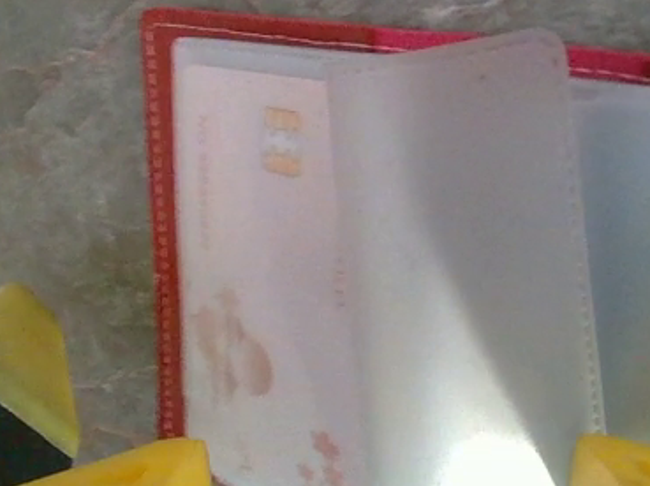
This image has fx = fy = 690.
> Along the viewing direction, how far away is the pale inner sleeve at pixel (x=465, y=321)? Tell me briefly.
Maybe 9.6 cm.
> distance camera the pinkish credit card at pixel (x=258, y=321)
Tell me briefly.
Somewhere near 14.2 cm.
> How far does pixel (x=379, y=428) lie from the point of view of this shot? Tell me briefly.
The camera is 10.7 cm from pixel (x=379, y=428).
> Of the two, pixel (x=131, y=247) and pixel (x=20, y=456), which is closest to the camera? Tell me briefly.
Pixel (x=20, y=456), it seems.
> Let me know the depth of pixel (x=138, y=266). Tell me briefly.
It's 17.6 cm away.
